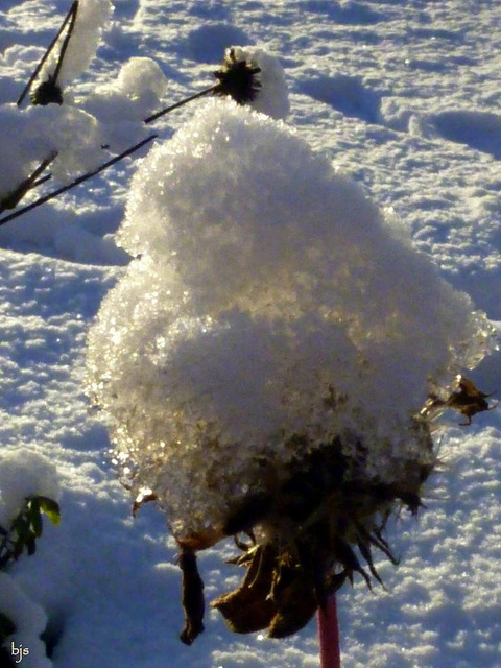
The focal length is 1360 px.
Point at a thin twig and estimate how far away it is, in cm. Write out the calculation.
Position in the image: (182, 103)
Edge pixels: (144, 121), (219, 86)
Size in pixels = √((219 - 144)² + (121 - 86)²) = 83 px
Real size ≈ 3.6 cm
Distance from the camera = focal length · real size / size in pixels = 1360 · 3.6 / 83 = 59.0 cm
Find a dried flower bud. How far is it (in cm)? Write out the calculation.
Position in the image: (238, 78)
Edge pixels: (227, 49), (246, 102)
Size in pixels = √((246 - 227)² + (102 - 49)²) = 56 px
Real size ≈ 2.5 cm
Distance from the camera = focal length · real size / size in pixels = 1360 · 2.5 / 56 = 60.7 cm
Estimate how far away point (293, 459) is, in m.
0.387
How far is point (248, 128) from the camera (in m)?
0.397
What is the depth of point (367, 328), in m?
0.391
